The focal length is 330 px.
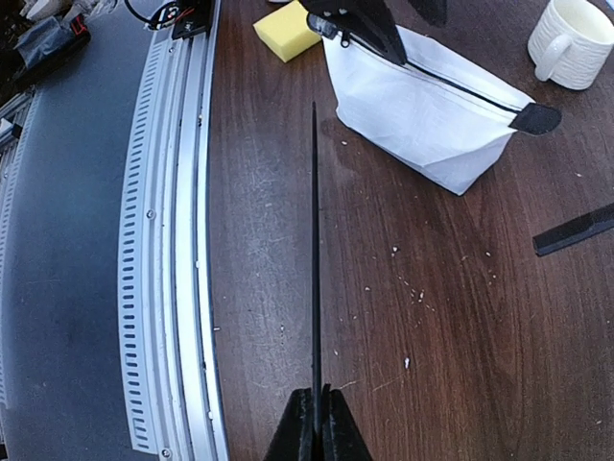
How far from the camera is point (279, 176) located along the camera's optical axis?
33.5 centimetres

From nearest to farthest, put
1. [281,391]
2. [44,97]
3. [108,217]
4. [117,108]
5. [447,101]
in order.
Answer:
1. [447,101]
2. [281,391]
3. [108,217]
4. [117,108]
5. [44,97]

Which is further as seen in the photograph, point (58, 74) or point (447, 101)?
point (58, 74)

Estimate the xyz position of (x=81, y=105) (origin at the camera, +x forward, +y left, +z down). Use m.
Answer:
(0.452, 0.412, -0.220)

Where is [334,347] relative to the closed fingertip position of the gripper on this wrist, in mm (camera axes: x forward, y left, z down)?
(188, -19, 52)

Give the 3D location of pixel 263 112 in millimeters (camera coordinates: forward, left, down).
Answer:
(361, 56, -134)

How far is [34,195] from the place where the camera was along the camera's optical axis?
0.423 m

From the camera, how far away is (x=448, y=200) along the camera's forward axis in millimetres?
294

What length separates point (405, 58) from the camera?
7.80 inches

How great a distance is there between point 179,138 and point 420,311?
0.338 metres

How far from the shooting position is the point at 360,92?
0.260 meters

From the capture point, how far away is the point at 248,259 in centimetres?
31.8

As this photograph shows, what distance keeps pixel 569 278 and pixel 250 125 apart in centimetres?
38.1

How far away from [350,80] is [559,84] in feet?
0.939

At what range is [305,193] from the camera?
1.063 feet

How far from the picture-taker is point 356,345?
0.909 feet

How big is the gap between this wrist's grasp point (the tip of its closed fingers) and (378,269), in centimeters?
20.8

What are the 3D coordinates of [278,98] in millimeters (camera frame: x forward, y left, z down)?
(363, 39, -153)

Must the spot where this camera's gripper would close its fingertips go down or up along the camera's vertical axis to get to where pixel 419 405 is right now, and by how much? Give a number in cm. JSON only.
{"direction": "down", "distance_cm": 10.4}

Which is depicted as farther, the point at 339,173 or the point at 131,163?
the point at 131,163

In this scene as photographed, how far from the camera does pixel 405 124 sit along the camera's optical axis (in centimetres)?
25.3

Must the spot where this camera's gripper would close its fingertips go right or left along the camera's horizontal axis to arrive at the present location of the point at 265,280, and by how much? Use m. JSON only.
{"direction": "left", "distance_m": 0.046}

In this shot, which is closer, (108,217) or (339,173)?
(339,173)

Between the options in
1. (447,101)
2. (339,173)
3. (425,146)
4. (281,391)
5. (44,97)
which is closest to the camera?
(447,101)

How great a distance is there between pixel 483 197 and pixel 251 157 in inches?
9.66

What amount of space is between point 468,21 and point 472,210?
277 millimetres

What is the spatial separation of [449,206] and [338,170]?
4.55 inches
